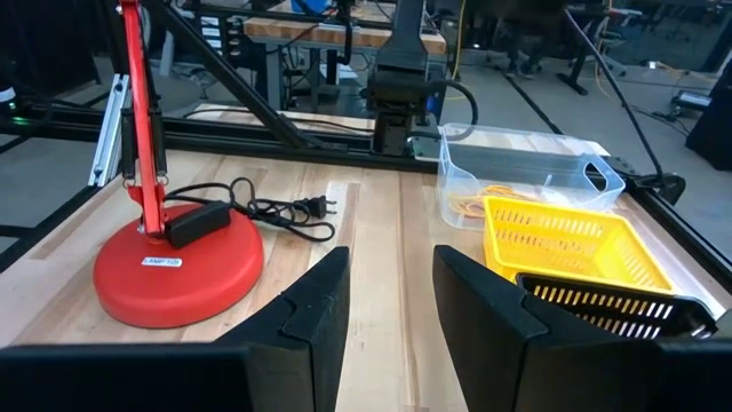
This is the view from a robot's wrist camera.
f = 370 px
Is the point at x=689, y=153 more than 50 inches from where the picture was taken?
Yes

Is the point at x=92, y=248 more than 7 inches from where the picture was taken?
Yes

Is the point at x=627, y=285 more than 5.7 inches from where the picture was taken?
Yes

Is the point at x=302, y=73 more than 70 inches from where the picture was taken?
Yes

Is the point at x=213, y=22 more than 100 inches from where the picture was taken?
No

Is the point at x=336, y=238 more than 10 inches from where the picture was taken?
Yes

